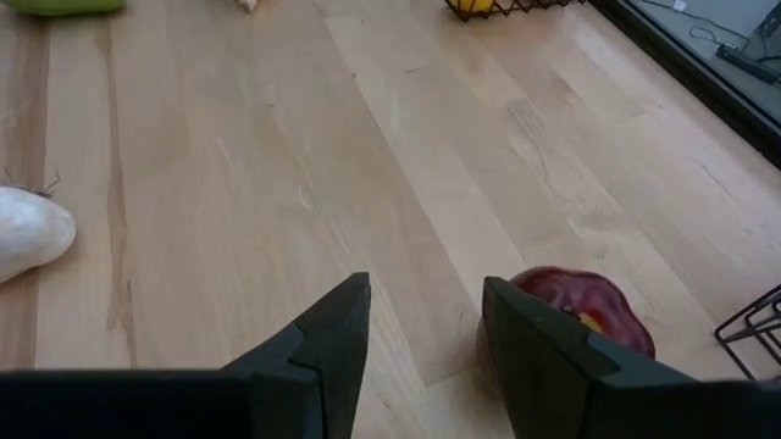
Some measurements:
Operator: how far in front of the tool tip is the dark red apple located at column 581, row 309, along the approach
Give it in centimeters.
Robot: 4.4 cm
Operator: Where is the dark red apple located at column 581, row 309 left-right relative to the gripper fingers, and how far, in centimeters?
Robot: right: 6.7 cm
